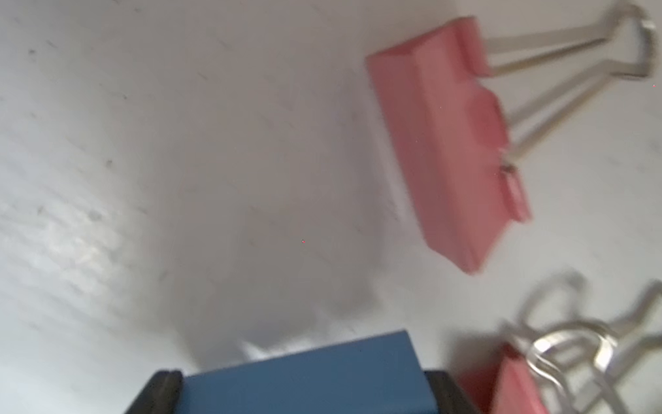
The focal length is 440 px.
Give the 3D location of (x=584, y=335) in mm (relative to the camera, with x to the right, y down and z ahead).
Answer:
(77, 35, 147)

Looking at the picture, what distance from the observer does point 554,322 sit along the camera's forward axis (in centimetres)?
14.3

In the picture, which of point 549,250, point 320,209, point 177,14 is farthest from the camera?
point 549,250

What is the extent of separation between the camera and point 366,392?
8.8 centimetres

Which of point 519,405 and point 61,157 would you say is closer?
point 61,157

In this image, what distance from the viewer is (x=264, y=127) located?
103mm

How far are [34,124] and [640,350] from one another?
0.184 metres

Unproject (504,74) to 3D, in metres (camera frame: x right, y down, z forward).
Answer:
(0.044, -0.033, 0.113)

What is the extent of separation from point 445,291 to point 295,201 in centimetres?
5.1

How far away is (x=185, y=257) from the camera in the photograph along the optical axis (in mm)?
108

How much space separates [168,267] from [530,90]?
0.103 m

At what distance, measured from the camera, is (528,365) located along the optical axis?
0.472ft

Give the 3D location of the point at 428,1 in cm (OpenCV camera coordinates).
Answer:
(2.4, -4.8, 10.5)

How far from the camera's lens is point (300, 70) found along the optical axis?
10.1 centimetres

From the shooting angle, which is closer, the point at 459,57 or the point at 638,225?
the point at 459,57

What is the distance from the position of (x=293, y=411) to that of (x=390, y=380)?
0.74 inches

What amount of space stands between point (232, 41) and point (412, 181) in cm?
5.5

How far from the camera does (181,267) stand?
0.356 ft

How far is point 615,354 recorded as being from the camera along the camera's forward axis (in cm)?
15.3

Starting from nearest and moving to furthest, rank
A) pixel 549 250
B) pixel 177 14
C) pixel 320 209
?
pixel 177 14, pixel 320 209, pixel 549 250

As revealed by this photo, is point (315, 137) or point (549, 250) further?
point (549, 250)

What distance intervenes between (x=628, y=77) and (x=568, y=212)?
0.039 metres

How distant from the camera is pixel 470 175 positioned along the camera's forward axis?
10.5 centimetres
